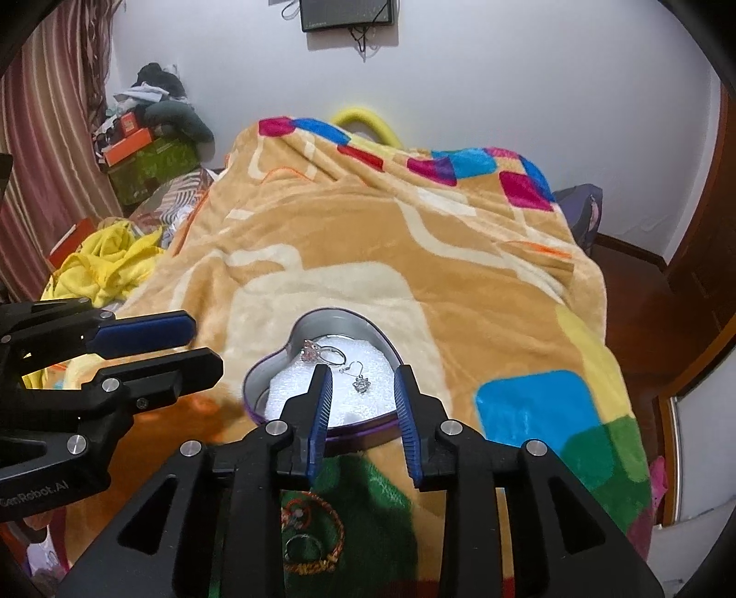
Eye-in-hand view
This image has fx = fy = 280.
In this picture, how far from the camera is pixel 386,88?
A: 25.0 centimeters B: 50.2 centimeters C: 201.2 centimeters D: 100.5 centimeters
D
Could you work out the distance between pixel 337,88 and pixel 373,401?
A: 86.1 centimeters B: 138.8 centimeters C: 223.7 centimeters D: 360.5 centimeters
B
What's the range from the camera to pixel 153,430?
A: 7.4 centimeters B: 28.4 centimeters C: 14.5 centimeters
C
